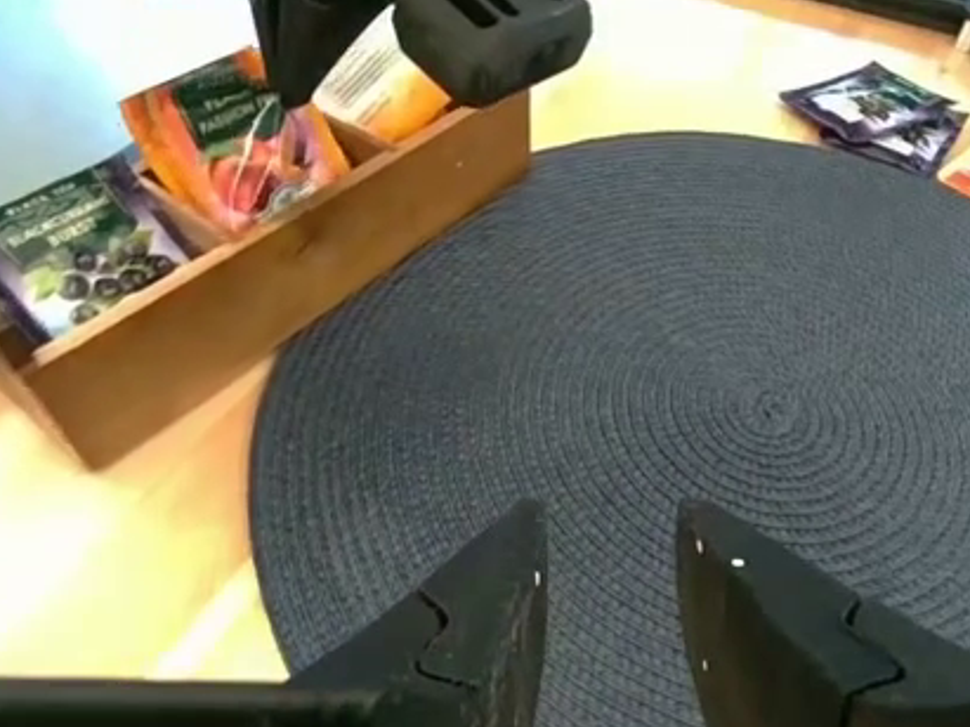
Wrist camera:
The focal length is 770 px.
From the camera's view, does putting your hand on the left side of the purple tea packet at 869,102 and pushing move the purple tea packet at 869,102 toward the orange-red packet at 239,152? no
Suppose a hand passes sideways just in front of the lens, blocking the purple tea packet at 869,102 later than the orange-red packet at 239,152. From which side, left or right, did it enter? left
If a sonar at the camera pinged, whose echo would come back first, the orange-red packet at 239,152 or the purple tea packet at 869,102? the orange-red packet
